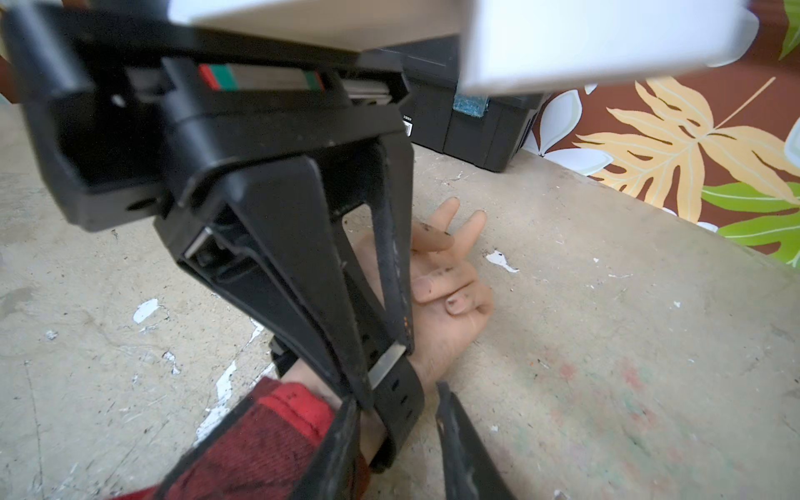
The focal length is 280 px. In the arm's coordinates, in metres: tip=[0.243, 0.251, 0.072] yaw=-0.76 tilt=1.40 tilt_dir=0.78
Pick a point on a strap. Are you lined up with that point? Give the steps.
Strap: pixel (405, 411)
Going straight down, the gripper lands at: (400, 409)
Gap right in the image ≈ 0.004 m
Gap up in the image ≈ 0.006 m
Image right, in the arm's axes = (cos(yaw), sin(yaw)) = (cos(-0.76), sin(-0.76)) = (0.725, -0.689)
Image up, in the arm's axes = (-sin(yaw), cos(yaw)) = (0.689, 0.725)
Move = gap right · image right + gap up · image up = 0.004 · (0.725, -0.689) + 0.006 · (0.689, 0.725) = (0.007, 0.002) m
Target = tip + move = (0.243, 0.251) + (0.007, 0.002) = (0.250, 0.253) m
Distance to move = √(0.007² + 0.002²) = 0.007 m
Lined up (within 0.02 m)? 0.007 < 0.02, so yes
